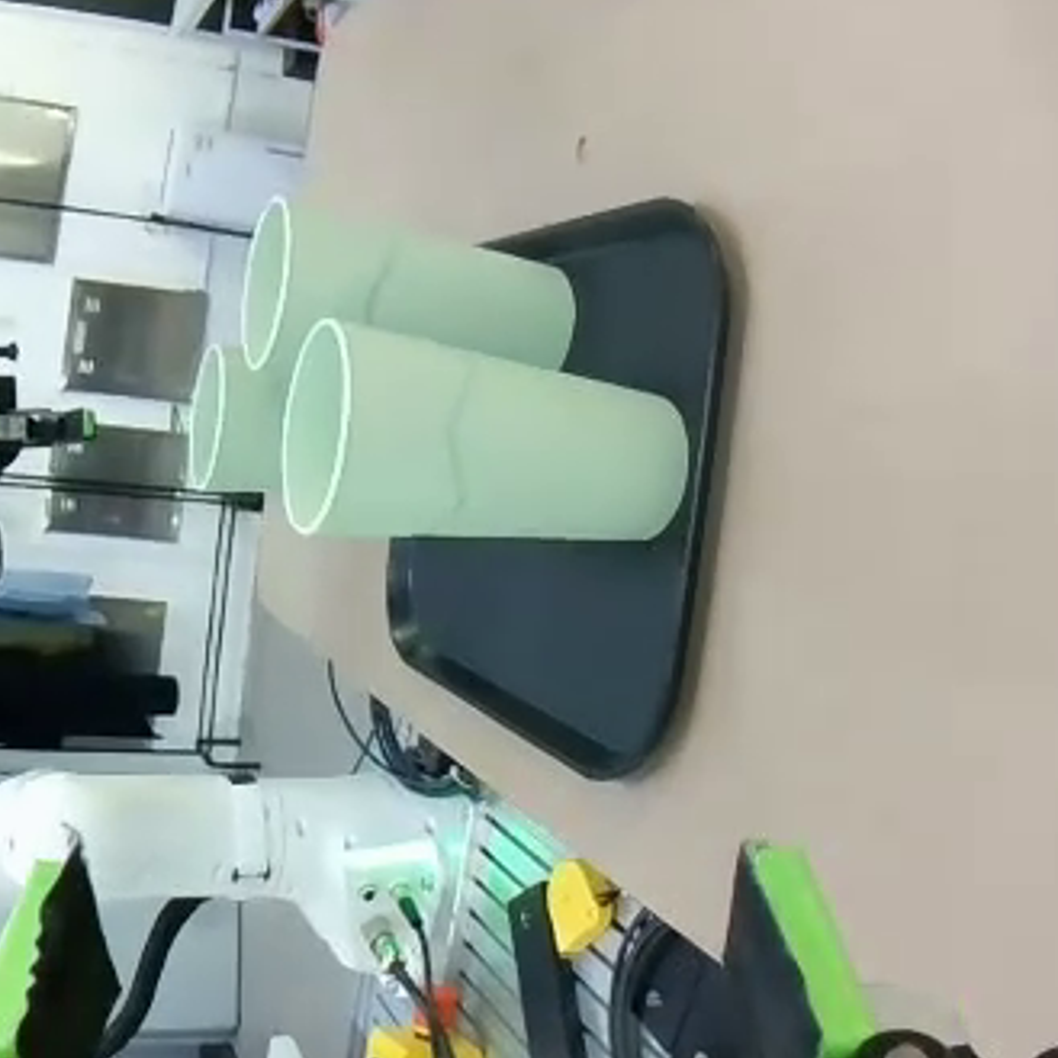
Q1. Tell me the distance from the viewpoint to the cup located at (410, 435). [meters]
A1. ~0.432 meters

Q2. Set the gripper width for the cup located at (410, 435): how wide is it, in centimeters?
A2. ~7.0 centimeters

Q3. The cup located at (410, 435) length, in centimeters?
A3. ~17.3 centimeters

